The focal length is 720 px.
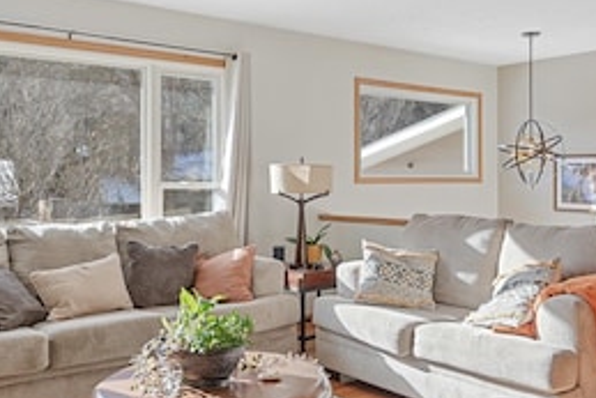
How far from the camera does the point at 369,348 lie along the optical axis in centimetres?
411

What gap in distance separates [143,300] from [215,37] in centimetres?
208

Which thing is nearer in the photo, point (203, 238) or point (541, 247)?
point (541, 247)

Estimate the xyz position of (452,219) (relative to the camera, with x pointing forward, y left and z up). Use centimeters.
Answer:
(457, -100, -13)

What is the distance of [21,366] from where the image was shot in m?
3.55

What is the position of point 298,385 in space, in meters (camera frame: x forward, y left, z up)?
(2.89, -0.01, -0.73)

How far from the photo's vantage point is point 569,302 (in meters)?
3.25

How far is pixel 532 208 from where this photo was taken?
706 centimetres

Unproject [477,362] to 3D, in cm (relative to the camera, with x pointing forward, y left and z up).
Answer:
(343, -87, -78)

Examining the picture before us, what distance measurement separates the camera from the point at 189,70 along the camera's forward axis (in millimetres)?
5271

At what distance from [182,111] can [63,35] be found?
100 cm

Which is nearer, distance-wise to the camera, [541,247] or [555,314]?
[555,314]

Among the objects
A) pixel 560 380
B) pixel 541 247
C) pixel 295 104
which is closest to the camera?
pixel 560 380

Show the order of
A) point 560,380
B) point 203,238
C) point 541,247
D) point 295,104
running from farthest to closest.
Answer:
point 295,104, point 203,238, point 541,247, point 560,380

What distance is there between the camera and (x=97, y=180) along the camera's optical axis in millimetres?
4924

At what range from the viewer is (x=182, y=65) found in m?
5.22

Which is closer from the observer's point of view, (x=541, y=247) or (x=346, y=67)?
(x=541, y=247)

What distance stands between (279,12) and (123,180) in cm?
162

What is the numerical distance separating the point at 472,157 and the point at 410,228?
2730 mm

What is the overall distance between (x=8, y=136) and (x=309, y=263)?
2.15 metres

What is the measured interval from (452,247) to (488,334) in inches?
39.5

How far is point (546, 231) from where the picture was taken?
4025mm

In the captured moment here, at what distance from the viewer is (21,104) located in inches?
183
